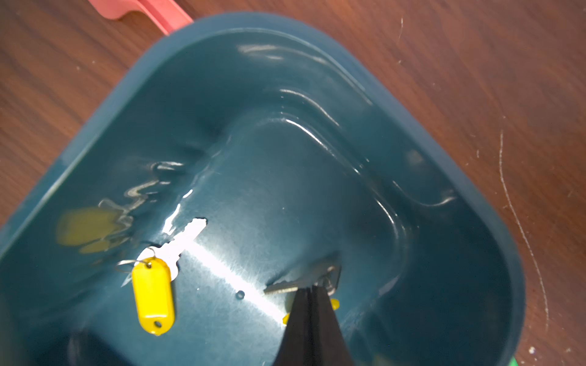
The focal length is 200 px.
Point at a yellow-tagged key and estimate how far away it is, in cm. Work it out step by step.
Location: (151, 275)
Edges: (148, 258), (160, 334)
Size in the image = √((160 − 148)² + (334 − 258)²) = 77 px
Physical size ≈ 4.8 cm
Distance = focal length × physical size ÷ size in the image = 200 × 4.8 ÷ 77 = 12.5 cm
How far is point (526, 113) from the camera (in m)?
0.146
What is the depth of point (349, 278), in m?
0.139
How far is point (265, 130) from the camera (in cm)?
12.7
